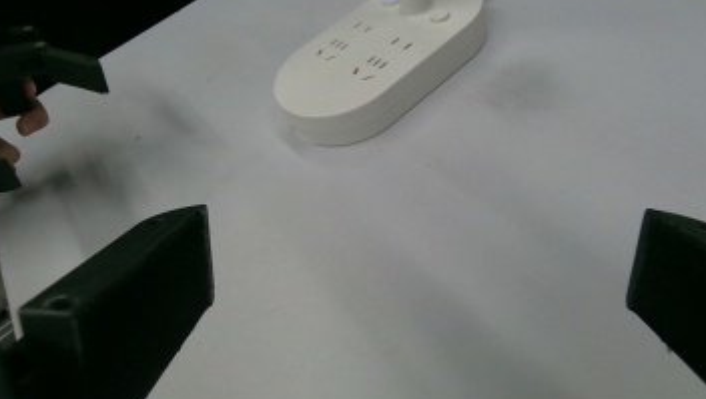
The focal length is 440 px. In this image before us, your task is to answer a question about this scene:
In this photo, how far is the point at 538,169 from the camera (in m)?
0.246

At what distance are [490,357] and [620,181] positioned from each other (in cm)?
11.9

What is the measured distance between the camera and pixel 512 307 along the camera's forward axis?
0.207 metres

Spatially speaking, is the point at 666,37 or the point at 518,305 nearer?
the point at 518,305

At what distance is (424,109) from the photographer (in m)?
0.305

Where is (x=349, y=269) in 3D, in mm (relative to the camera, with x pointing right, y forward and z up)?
(-1, 247, -39)

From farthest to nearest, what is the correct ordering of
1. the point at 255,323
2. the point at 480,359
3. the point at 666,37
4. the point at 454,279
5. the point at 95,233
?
the point at 95,233
the point at 666,37
the point at 255,323
the point at 454,279
the point at 480,359

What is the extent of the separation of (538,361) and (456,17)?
0.235m

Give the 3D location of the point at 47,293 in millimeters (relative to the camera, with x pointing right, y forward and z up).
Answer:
(-43, 64, -13)

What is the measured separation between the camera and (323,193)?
0.941ft

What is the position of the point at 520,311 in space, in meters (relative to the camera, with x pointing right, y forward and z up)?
(0.080, 0.204, -0.053)

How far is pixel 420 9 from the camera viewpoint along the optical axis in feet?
1.042

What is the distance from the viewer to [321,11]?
0.431 m

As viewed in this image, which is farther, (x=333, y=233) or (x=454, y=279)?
(x=333, y=233)

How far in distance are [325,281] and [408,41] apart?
7.02 inches

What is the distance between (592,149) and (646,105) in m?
0.047

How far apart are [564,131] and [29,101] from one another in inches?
14.61

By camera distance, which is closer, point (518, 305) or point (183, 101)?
point (518, 305)

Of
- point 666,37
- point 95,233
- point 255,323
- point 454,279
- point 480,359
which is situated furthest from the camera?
point 95,233

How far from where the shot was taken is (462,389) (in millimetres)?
193

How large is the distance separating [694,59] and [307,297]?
27.7cm

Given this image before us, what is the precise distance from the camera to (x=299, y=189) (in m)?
0.295

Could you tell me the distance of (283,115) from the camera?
0.317 metres
